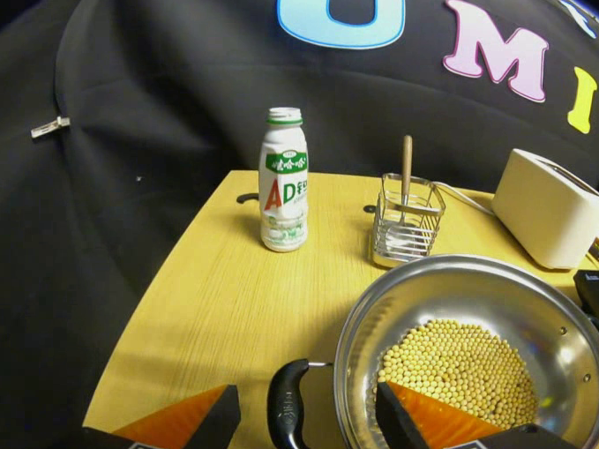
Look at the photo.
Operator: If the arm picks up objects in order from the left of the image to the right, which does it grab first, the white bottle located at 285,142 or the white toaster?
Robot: the white bottle
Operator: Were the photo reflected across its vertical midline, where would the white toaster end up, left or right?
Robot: left
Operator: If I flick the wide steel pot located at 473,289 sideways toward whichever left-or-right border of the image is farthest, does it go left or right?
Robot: left
